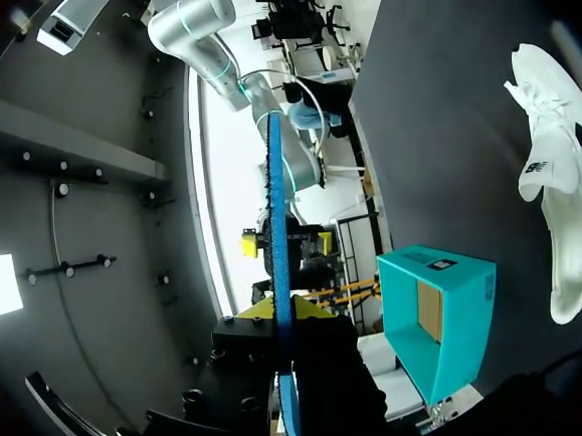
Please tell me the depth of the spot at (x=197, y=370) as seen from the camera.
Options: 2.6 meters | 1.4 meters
2.6 meters
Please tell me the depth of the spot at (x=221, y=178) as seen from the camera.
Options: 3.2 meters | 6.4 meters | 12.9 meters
3.2 meters
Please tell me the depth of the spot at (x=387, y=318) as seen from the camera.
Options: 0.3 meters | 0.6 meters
0.6 meters
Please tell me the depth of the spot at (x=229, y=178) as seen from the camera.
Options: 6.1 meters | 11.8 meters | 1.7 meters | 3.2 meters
3.2 meters
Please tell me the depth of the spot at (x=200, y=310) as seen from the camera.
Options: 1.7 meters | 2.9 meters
2.9 meters
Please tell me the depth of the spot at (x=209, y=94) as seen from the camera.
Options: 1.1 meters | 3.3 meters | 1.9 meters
3.3 meters
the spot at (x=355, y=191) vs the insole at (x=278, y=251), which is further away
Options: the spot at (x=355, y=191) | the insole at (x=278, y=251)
the spot at (x=355, y=191)
